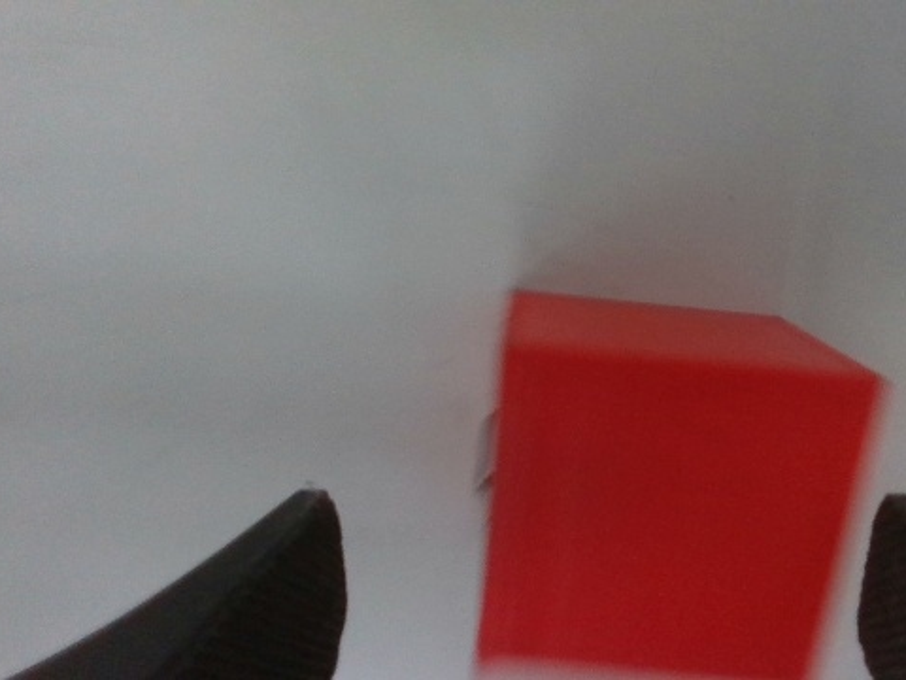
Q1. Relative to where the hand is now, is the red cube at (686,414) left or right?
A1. Right, I think.

